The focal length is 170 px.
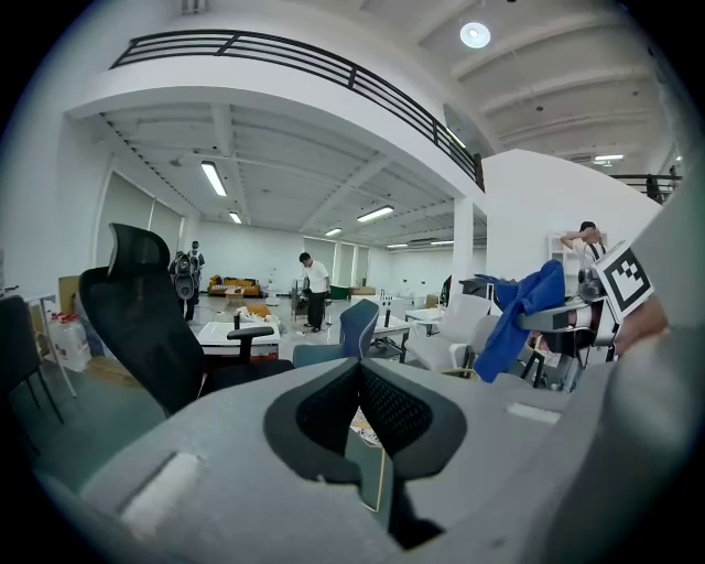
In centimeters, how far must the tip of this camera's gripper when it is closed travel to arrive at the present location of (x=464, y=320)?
151.9

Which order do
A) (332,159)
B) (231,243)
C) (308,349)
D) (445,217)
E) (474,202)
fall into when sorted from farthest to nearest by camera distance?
1. (231,243)
2. (445,217)
3. (474,202)
4. (332,159)
5. (308,349)

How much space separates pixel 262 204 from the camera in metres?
3.81

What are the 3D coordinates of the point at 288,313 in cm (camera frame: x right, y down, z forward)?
(-178.0, 88.9, 418.0)

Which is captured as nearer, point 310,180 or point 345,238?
point 310,180

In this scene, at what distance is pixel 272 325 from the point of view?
1.35 m

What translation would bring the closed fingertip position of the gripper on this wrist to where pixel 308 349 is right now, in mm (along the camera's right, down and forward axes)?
(-341, 449, 1010)

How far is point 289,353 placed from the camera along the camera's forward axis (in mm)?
2246

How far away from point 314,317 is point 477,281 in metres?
2.87

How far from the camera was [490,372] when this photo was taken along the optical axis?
0.18 meters

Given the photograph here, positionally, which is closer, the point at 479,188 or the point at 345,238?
the point at 479,188

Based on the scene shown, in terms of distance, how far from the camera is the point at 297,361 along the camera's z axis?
3.085 feet

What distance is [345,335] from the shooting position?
1205mm

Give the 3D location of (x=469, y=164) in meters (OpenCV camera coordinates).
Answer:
(2.345, -2.369, 2.620)

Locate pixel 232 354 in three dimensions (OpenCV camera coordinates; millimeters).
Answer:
(-844, 514, 942)

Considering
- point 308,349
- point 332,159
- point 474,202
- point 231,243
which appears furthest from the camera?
point 231,243

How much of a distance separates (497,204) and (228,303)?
6.83 metres

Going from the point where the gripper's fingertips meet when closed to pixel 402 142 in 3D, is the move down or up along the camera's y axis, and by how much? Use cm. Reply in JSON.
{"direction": "up", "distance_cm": 150.5}

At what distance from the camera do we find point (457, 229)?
92.97 inches

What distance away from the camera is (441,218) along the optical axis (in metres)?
3.88

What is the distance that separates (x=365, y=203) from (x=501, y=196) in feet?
9.38

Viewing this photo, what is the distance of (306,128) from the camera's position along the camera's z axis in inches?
57.12

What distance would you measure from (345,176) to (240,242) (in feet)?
14.59

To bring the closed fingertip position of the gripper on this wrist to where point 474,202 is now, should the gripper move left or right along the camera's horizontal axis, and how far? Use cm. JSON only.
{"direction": "right", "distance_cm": 201.2}

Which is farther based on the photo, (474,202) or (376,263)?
(376,263)

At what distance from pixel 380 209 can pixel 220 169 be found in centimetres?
301.2

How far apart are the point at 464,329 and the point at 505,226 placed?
8.524 feet
